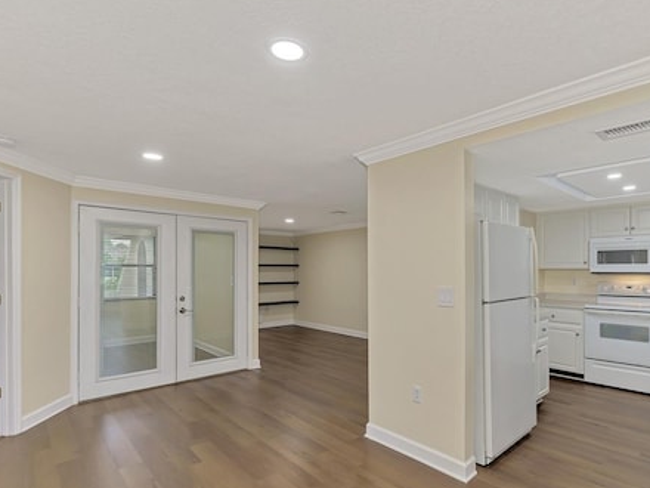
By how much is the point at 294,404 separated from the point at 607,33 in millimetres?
3808

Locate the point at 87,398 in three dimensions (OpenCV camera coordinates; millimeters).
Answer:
(-2487, 1660, 4139)

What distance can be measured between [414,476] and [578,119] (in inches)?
96.9

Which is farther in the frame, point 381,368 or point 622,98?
point 381,368

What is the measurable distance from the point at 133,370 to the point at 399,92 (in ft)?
13.9

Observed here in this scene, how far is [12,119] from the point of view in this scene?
104 inches

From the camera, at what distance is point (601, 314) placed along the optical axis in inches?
162

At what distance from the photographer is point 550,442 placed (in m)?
2.78

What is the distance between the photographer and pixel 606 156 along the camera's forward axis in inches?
101

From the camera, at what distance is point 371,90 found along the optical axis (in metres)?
2.05

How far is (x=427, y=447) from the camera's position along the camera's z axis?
8.56 ft

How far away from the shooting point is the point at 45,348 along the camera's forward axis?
3.75 meters

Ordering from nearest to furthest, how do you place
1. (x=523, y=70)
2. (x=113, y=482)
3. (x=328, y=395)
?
1. (x=523, y=70)
2. (x=113, y=482)
3. (x=328, y=395)

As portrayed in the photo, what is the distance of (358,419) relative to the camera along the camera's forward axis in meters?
3.44

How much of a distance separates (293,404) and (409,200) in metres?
2.48

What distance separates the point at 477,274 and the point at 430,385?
890mm

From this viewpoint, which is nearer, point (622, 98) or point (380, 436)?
point (622, 98)

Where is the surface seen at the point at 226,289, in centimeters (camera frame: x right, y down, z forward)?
(-129, 63, 519)

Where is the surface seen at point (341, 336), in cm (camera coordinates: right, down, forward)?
(40, 197, 778)

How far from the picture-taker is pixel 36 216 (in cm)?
373

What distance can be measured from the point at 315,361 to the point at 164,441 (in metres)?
2.86

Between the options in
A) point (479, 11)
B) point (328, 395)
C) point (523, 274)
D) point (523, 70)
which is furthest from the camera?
point (328, 395)

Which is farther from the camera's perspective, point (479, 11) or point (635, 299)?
point (635, 299)
